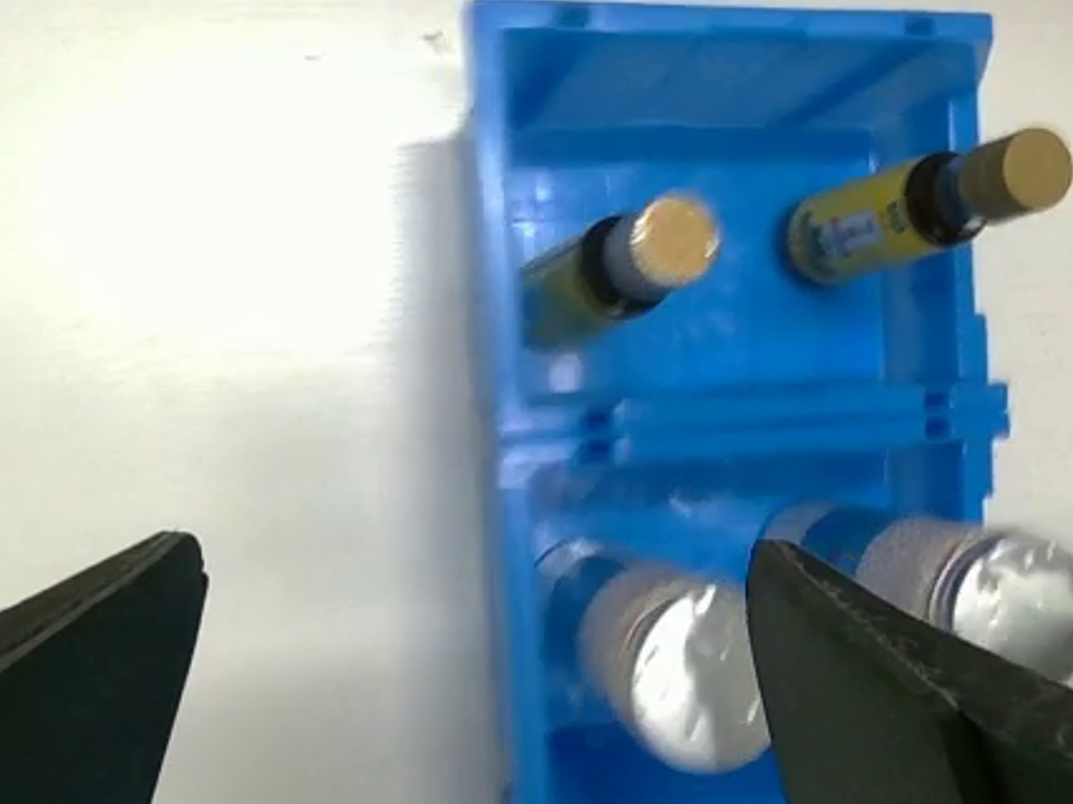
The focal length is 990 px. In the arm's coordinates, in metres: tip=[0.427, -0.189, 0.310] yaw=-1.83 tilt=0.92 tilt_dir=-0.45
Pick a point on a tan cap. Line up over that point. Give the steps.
Tan cap: at (1013, 175)
Going straight down, the gripper lands at: (338, 490)
Offset right in the image ≈ 0.212 m
Offset up in the image ≈ 0.110 m
Image right, in the arm's axes = (cos(yaw), sin(yaw)) = (cos(-1.83), sin(-1.83)) = (-0.256, -0.967)
Image up, in the arm's axes = (-sin(yaw), cos(yaw)) = (0.967, -0.256)
Move = offset right * image right + offset up * image up = 0.212 * (-0.256, -0.967) + 0.110 * (0.967, -0.256) = (0.052, -0.233) m
Goal = tip + move = (0.427, -0.189) + (0.052, -0.233) = (0.479, -0.422) m
Length of the move = sqrt(0.052^2 + (-0.233)^2) = 0.239 m
Lined up before moving (within 0.02 m)? 0.239 >= 0.02, so no
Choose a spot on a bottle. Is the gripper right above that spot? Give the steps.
Bottle: at (918, 210)
Going straight down, the gripper lands at: (338, 490)
Offset right in the image ≈ 0.209 m
Offset up in the image ≈ 0.109 m
Image right, in the arm's axes = (cos(yaw), sin(yaw)) = (cos(-1.83), sin(-1.83)) = (-0.256, -0.967)
Image up, in the arm's axes = (-sin(yaw), cos(yaw)) = (0.967, -0.256)
Move = offset right * image right + offset up * image up = 0.209 * (-0.256, -0.967) + 0.109 * (0.967, -0.256) = (0.052, -0.230) m
Goal = tip + move = (0.427, -0.189) + (0.052, -0.230) = (0.479, -0.419) m
Length of the move = sqrt(0.052^2 + (-0.230)^2) = 0.236 m
Lined up (within 0.02 m)? 0.236 >= 0.02, so no
